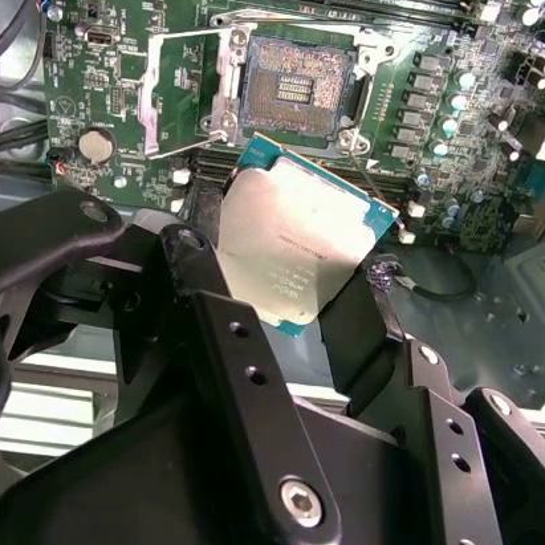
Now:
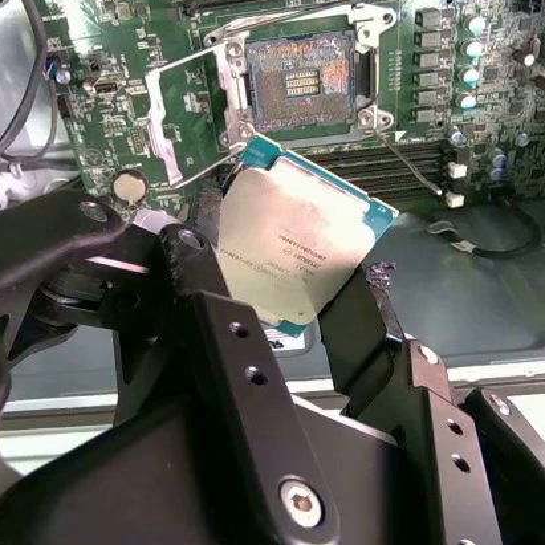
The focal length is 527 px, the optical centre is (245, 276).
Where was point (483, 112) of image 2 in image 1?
[450, 162]
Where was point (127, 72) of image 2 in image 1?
[124, 28]
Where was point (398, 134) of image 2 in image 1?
[370, 162]
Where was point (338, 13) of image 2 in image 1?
[346, 32]
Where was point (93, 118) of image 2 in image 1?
[75, 66]
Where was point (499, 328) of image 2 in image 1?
hidden
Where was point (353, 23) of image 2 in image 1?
[357, 45]
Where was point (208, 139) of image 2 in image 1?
[189, 119]
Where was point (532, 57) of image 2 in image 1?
[505, 124]
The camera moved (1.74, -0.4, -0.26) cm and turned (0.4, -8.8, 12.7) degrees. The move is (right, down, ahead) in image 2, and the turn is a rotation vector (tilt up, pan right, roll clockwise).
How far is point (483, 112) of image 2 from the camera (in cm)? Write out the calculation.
Match in image 1: (450, 162)
Lens distortion: small
Without the rotation = (450, 162) rotated by (-0.4, 8.8, -12.7) degrees = (516, 103)
Disparity in x = 516 - 483 = 33 px
Pixels from centre = 516 - 245 = 271 px
Depth = (focal length * move right - pixels from centre * move ahead) / disparity = (527 * 1.74 - 271 * (-0.26)) / 33 = (916.98 - (-70.46)) / 33 = 987.44 / 33 = 29.9 cm
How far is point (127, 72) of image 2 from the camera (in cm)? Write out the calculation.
Match in image 1: (124, 28)
Lens distortion: small
Without the rotation = (124, 28) rotated by (-0.4, 8.8, -12.7) degrees = (158, 63)
Disparity in x = 158 - 127 = 31 px
Pixels from centre = 158 - 245 = -87 px
Depth = (focal length * move right - pixels from centre * move ahead) / disparity = (527 * 1.74 - (-87) * (-0.26)) / 31 = (916.98 - 22.62) / 31 = 894.36 / 31 = 28.9 cm
